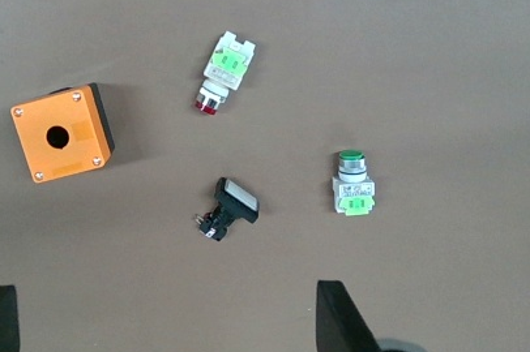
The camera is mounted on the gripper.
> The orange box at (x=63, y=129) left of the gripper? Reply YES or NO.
YES
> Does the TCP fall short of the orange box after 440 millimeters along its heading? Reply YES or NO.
NO
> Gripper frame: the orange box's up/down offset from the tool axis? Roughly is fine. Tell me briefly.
8 millimeters up in the wrist view.
